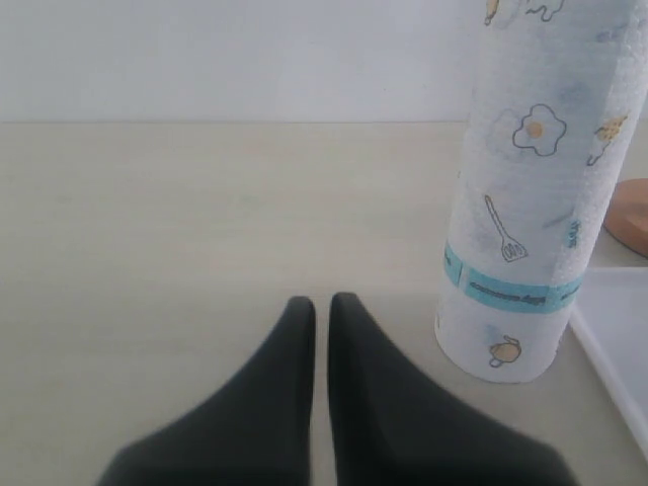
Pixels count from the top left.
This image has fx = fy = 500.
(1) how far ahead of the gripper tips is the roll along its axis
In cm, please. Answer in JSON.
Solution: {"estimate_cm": 13.8}
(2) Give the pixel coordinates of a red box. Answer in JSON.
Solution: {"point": null}
